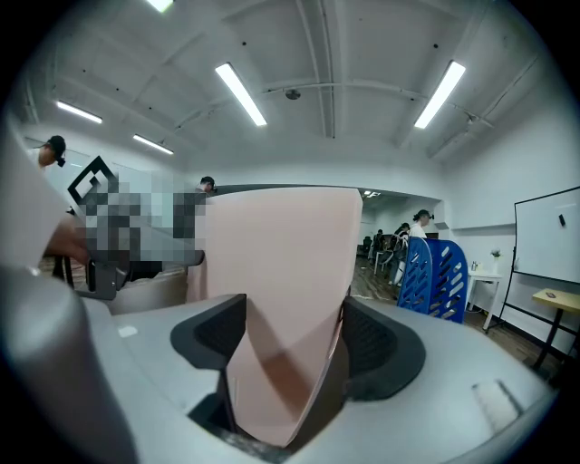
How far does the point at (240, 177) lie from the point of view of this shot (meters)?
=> 3.319m.
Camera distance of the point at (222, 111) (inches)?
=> 93.5in.
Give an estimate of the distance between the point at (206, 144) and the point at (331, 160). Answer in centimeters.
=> 405.6cm.
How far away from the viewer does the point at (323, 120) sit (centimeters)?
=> 229.8cm.
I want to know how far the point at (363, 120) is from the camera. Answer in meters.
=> 2.092m.
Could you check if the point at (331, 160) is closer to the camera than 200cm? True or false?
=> False.
